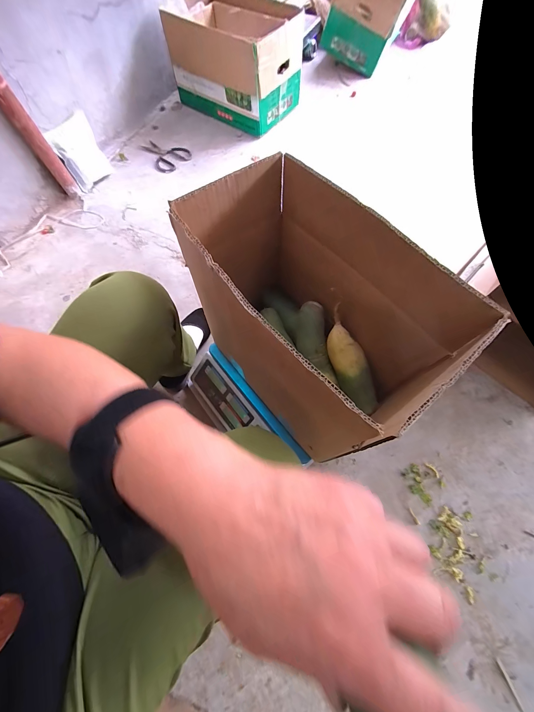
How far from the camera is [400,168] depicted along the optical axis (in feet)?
4.792

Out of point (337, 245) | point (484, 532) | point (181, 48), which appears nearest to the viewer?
point (337, 245)

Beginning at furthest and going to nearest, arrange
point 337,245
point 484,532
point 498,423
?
point 498,423, point 484,532, point 337,245

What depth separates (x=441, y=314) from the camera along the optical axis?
1.064 feet

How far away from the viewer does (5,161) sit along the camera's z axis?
884 millimetres

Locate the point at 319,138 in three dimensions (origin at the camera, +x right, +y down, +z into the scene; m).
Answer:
(0.275, -1.139, 1.470)

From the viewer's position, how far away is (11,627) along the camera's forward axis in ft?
0.658

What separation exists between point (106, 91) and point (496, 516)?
6.166 feet

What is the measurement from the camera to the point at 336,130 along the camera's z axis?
4.687 feet

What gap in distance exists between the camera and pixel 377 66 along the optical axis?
1367 mm

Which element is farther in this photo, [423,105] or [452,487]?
[423,105]

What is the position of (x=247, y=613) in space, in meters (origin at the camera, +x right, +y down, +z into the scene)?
(-0.008, 0.103, 0.112)

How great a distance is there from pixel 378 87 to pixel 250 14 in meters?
0.660

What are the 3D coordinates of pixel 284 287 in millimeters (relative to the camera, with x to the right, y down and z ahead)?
(35, -137, 561)

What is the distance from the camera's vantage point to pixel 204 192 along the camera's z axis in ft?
1.142

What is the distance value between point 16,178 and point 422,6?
2.013 metres

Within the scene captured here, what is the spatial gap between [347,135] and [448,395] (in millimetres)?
1417

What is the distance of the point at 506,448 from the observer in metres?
0.679

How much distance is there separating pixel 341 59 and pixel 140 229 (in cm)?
132.5

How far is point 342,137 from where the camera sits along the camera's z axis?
1.442 metres

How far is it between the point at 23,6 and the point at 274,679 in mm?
1771

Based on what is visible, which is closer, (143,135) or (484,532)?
(484,532)

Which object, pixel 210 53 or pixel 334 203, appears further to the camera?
pixel 210 53
